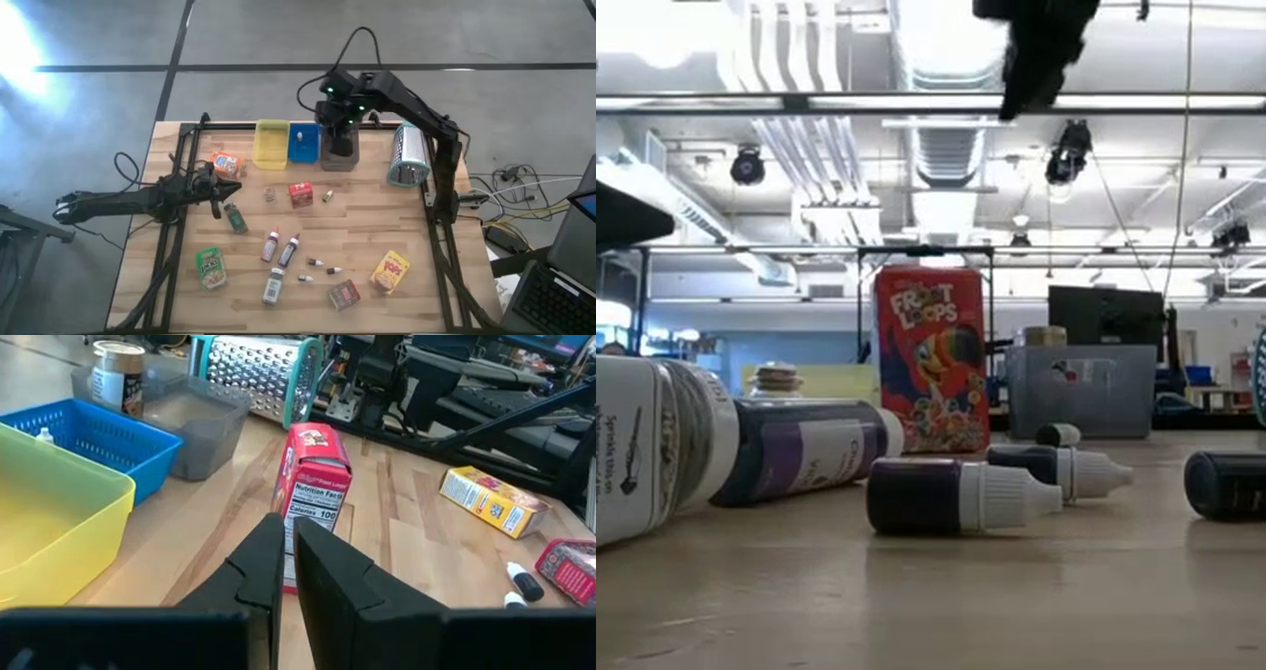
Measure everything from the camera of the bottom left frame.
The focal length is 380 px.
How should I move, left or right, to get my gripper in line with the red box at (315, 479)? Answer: Right.
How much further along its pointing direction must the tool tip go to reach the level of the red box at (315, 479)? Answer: 0.154 m.
